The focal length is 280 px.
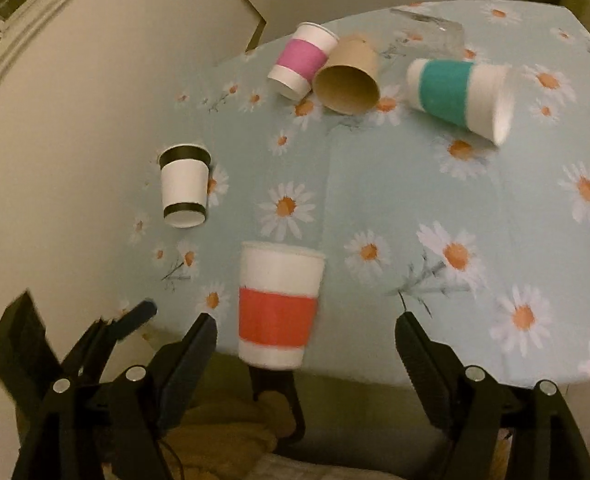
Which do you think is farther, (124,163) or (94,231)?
(124,163)

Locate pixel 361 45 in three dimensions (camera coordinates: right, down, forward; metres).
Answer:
(0.069, -0.208, 0.245)

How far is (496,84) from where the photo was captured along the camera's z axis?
14.6 centimetres

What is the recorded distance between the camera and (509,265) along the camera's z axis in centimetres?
17.2

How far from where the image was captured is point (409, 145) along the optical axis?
24.4 centimetres

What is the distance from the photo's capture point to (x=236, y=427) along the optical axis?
416 millimetres

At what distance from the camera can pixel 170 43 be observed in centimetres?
79.9

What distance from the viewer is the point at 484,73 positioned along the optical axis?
15.3 cm

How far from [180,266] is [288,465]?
438mm

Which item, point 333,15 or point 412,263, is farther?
point 333,15

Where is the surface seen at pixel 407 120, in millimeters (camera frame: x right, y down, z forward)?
(112, -121, 252)

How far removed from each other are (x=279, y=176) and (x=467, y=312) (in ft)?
0.77

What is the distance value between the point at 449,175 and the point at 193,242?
308mm

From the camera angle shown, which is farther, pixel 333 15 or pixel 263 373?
pixel 333 15

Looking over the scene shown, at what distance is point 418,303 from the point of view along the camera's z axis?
7.95 inches

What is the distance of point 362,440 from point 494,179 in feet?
2.04

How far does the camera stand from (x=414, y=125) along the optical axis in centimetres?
24.7

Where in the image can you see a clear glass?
[427, 32]
